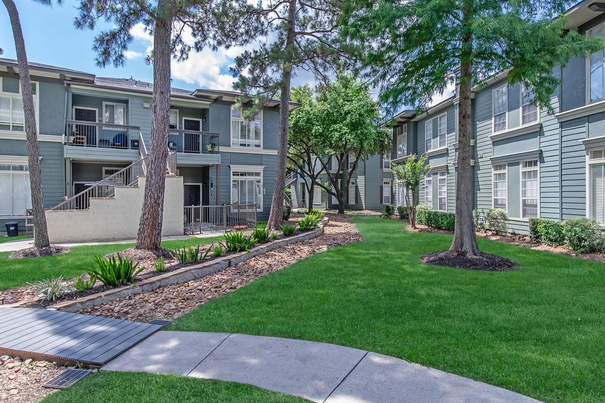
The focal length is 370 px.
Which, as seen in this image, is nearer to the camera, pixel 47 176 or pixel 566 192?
pixel 566 192

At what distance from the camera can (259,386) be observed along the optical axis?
3.07 metres

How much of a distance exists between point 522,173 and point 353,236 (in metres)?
6.45

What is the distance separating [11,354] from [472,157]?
16868 millimetres

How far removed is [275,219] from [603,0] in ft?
35.8

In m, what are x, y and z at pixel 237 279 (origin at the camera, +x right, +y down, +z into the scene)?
(-1.23, 1.46, 6.92)

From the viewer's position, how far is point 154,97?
856cm

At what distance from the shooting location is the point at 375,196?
108ft

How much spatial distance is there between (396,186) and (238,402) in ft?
81.8

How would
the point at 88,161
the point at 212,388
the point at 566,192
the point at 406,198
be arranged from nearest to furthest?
the point at 212,388, the point at 566,192, the point at 88,161, the point at 406,198

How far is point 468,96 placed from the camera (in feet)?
28.7

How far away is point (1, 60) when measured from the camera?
13750 millimetres

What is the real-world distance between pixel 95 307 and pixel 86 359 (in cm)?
183

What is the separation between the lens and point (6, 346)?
379cm

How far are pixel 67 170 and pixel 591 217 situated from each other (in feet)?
60.4

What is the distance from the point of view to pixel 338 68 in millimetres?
12506

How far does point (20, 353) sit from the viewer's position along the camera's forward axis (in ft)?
12.1

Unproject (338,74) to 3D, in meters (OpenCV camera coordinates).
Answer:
(1.31, -4.63, 13.15)

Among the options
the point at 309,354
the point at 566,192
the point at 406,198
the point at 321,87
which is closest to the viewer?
the point at 309,354

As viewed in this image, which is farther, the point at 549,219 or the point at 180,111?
the point at 180,111

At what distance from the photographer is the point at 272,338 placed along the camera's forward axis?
13.3 feet

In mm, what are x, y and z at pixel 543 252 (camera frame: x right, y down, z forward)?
(6451, 1355, 9959)

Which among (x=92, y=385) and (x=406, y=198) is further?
(x=406, y=198)
